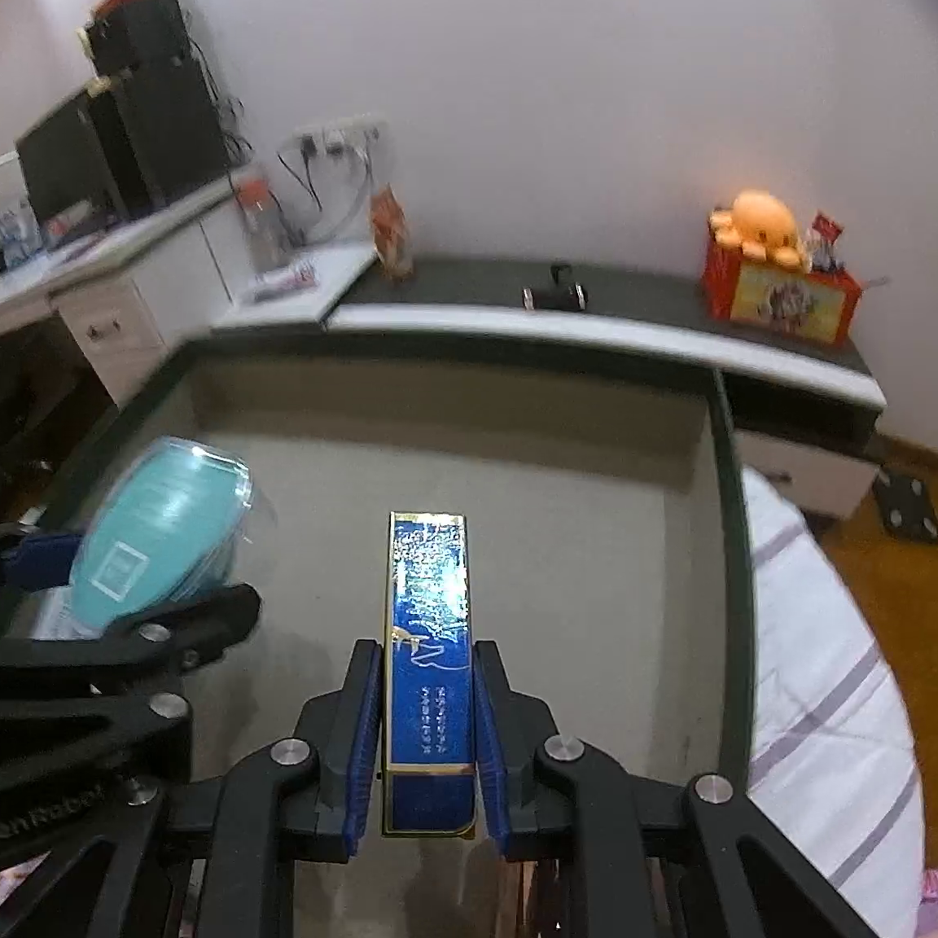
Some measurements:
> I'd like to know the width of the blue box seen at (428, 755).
about 1.9 centimeters
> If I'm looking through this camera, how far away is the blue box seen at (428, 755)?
about 9.6 centimeters
